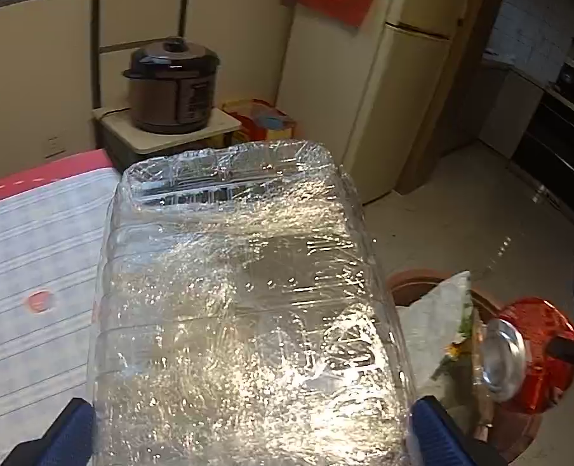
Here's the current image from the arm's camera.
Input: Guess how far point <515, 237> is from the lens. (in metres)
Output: 2.044 m
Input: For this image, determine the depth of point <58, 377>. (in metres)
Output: 0.252 m
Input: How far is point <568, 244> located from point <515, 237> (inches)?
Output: 25.5 in
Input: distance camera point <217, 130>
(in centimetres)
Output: 124.0 cm
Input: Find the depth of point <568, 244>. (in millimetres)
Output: 2228 mm
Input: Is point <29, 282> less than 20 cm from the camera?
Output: Nope
